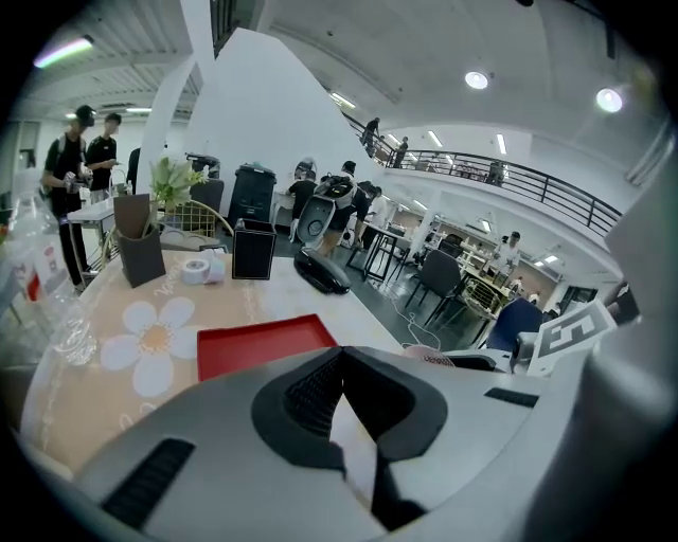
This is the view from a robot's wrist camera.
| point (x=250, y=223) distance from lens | 34 centimeters |
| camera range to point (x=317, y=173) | 295 centimeters |
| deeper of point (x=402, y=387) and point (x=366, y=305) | Point (x=366, y=305) |
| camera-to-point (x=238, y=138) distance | 181 centimeters |
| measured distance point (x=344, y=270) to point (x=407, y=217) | 358 centimeters |
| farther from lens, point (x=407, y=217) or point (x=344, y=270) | Point (x=407, y=217) |
